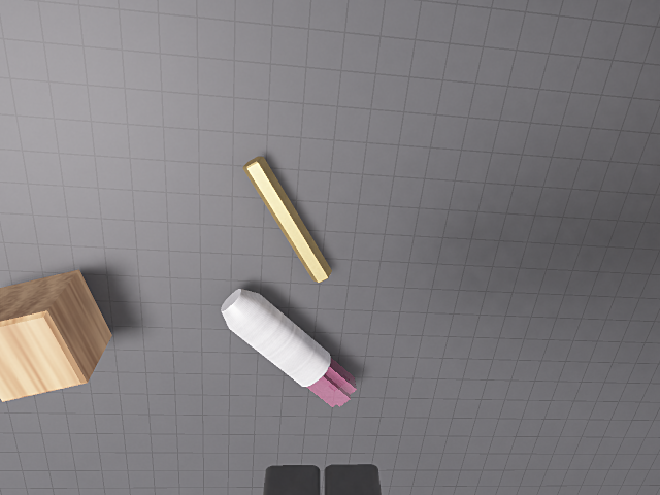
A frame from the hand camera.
The distance from the fingertips to the driver bit is 0.08 metres.
To point right at the cube, I need to shift 0.08 metres to the left and 0.00 metres up.
Only counting the approach direction, point 113,331 is forward of the fingertip plane by 0.08 metres.
